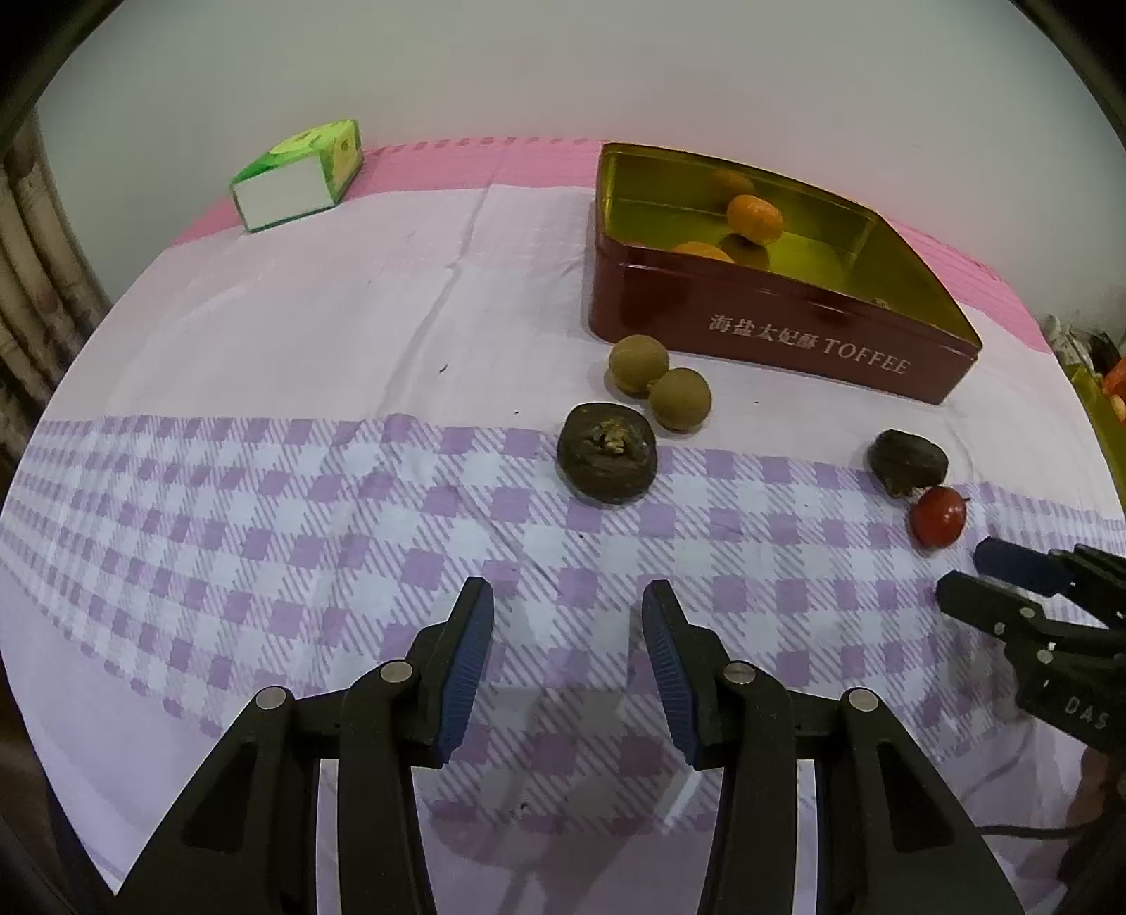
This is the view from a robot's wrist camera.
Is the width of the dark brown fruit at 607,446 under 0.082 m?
yes
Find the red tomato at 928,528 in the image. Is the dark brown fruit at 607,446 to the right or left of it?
left
